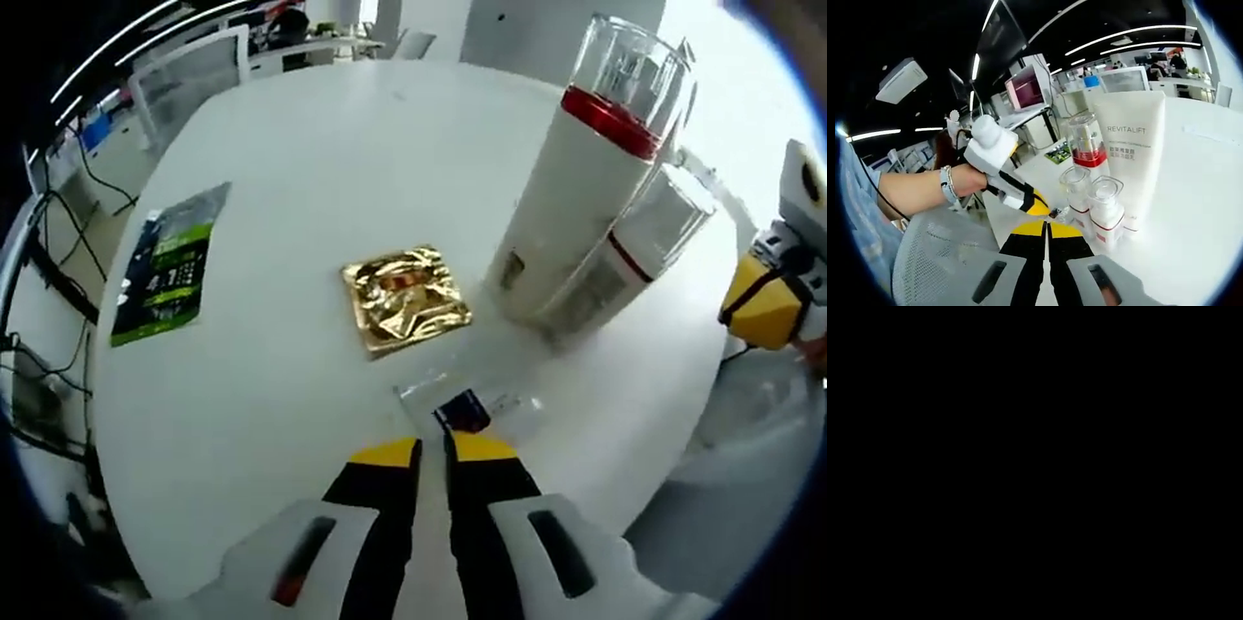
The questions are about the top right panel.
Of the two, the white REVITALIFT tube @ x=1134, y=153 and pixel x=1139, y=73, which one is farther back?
Pixel x=1139, y=73

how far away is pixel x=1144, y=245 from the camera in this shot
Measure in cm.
12.3 cm

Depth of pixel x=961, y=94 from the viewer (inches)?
39.4 in

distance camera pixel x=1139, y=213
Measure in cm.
10.8 cm

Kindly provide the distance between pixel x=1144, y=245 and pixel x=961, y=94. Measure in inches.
59.5 in

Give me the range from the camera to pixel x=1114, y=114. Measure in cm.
8.8 cm

